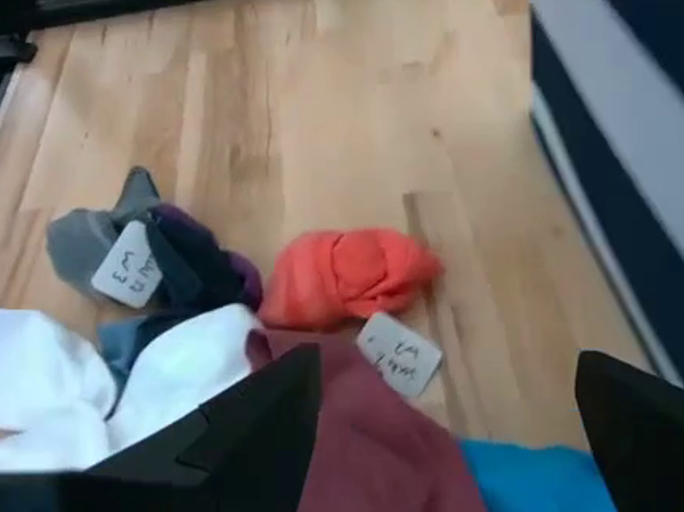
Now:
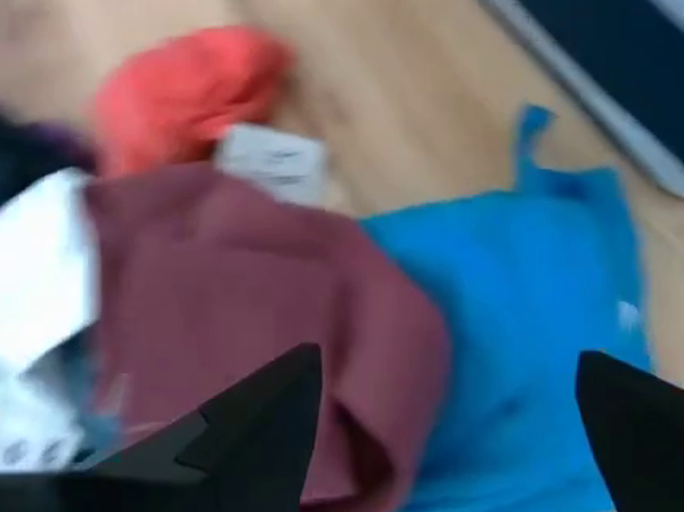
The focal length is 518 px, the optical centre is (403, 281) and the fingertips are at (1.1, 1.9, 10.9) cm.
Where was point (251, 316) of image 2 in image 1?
[351, 502]
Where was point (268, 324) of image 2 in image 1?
out of view
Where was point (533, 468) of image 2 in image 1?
out of view
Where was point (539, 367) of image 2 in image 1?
out of view
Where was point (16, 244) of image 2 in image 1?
[181, 349]
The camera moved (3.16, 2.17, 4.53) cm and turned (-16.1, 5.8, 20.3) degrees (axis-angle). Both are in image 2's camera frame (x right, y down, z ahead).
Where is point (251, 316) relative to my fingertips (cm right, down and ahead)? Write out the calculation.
Match in image 1: (351, 502)
Lens distortion: small
With the camera's turn undone = (351, 502) rotated by (16.1, -5.8, -20.3) degrees = (355, 361)
Disparity in x = 355 - 251 = 104 px
Pixels from centre = 355 - 403 = -48 px
Depth = (focal length * move right - pixels from centre * move ahead) / disparity = (518 * 3.16 - (-48) * 4.53) / 104 = (1636.88 - (-217.44)) / 104 = 1854.32 / 104 = 17.8 cm
Right of the camera = (x - centre x) * depth / focal length = (251 - 403) * 17.8 / 518 = -5.2 cm
Down from the camera = (y - centre y) * depth / focal length = (316 - 281) * 17.8 / 518 = 1.2 cm
From the fingertips = (right, down, depth) - fingertips = (-5.2, 1.2, 17.8) - (1.1, 1.9, 10.9) = (-6.3, -0.7, 6.9) cm
Between the fingers? no
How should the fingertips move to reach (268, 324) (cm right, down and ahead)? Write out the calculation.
Match in image 1: out of view, so can't triangulate
Estimated depth ≈ 17.7 cm
Right of the camera = (x - centre x) * depth / focal length = (268 - 403) * 17.7 / 518 = -4.6 cm
Down from the camera = (y - centre y) * depth / focal length = (324 - 281) * 17.7 / 518 = 1.5 cm
From the fingertips = (right, down, depth) - fingertips = (-4.6, 1.5, 17.7) - (1.1, 1.9, 10.9) = (-5.7, -0.4, 6.8) cm
Between the fingers? no
